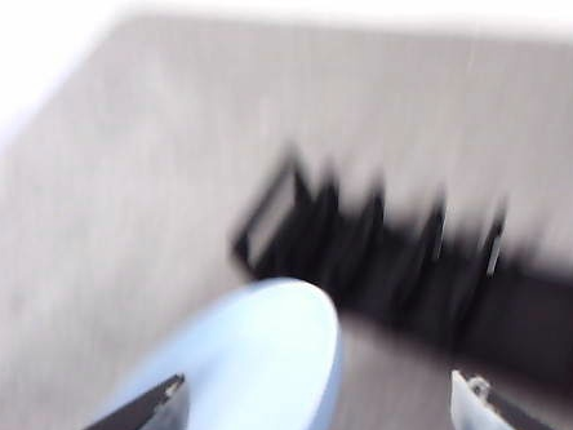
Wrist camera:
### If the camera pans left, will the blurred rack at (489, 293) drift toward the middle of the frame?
no

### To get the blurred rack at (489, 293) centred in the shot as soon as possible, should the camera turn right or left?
right

